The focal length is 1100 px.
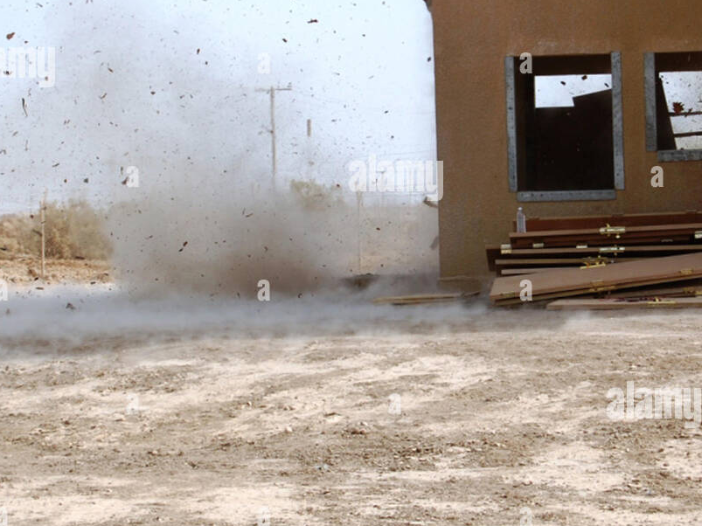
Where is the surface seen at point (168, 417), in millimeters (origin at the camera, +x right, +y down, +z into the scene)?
(-1455, 1228, 8898)

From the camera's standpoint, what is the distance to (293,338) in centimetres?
1154

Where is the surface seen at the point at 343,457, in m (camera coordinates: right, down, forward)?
(-0.05, 1.31, 7.50)

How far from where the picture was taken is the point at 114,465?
7754 mm

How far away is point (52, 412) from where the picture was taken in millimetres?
9260

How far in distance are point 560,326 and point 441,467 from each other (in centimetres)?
458

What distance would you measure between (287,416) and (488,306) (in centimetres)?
523

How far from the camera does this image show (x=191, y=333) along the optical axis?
12375mm

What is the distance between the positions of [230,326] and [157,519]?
6759mm

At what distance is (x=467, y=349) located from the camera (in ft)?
33.5

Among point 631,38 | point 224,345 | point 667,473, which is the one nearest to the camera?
point 667,473

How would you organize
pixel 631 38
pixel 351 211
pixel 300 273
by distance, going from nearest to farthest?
pixel 631 38, pixel 300 273, pixel 351 211

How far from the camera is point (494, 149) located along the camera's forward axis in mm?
14502

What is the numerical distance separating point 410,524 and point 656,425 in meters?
2.48

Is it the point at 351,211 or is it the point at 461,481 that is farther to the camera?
the point at 351,211

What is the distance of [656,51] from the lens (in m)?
14.3

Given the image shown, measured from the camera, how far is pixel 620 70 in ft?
46.9

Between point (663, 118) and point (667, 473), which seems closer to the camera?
point (667, 473)

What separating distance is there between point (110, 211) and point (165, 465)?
1044cm

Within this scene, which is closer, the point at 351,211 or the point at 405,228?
the point at 351,211

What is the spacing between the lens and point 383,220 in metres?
32.4

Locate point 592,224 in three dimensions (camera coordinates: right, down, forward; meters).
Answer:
(2.97, -0.48, 13.40)

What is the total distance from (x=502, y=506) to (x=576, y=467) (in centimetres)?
95
